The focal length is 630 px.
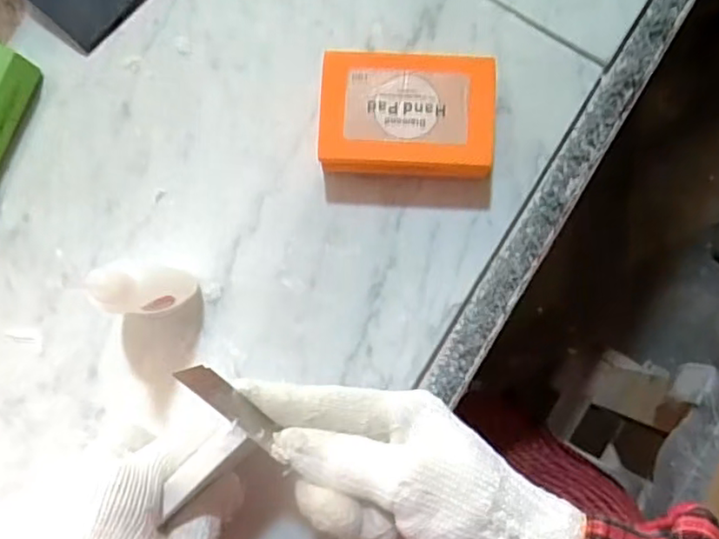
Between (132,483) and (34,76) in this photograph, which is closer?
(132,483)

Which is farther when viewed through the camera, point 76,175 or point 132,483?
point 76,175

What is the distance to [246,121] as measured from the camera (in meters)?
0.368

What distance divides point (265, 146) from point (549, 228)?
0.173 metres

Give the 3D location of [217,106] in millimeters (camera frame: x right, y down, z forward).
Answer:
(-82, -95, 369)

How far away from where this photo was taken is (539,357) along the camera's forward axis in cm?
113.7

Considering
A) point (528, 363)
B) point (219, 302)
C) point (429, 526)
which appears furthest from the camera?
point (528, 363)

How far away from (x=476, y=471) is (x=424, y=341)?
96mm

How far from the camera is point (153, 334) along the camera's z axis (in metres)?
0.354

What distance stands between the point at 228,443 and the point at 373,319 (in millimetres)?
111

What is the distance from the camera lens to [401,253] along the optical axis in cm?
35.4

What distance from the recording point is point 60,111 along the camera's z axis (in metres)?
0.372

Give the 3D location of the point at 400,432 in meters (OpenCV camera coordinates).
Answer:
(0.019, 0.074, 0.287)

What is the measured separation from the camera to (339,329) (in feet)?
1.156

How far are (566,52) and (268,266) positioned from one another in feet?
0.696

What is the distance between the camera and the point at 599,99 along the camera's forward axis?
371mm

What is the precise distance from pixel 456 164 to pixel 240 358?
0.158m

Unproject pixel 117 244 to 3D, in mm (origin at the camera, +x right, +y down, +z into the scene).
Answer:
(-136, -14, 360)

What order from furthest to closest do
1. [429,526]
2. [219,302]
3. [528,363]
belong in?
[528,363] > [219,302] > [429,526]

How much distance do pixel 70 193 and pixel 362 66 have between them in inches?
7.11

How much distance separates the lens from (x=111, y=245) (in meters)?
0.360

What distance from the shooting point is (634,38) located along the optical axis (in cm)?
37.4

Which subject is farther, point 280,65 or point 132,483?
point 280,65
